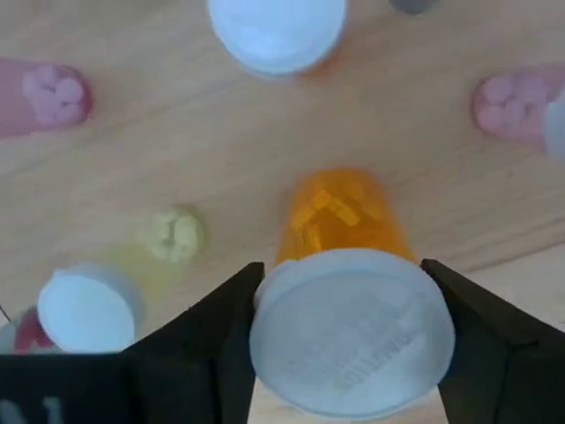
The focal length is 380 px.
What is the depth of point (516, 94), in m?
0.126
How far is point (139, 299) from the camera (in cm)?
10.3
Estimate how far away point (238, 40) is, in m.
0.074
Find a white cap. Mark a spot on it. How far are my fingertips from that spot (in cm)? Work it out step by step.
Where the fingertips would meet: at (337, 280), depth ~ 10.9 cm
White cap: at (353, 339), depth ~ 8.0 cm
Ahead = object depth - fingertip depth = 8.0 - 10.9 = -2.9 cm
Right of the fingertips ~ 0.1 cm
Down from the fingertips ~ 0.8 cm
Straight-line distance = sqrt(ahead**2 + right**2 + down**2) = sqrt((-2.9)**2 + 0.1**2 + 0.8**2) = 3.0 cm
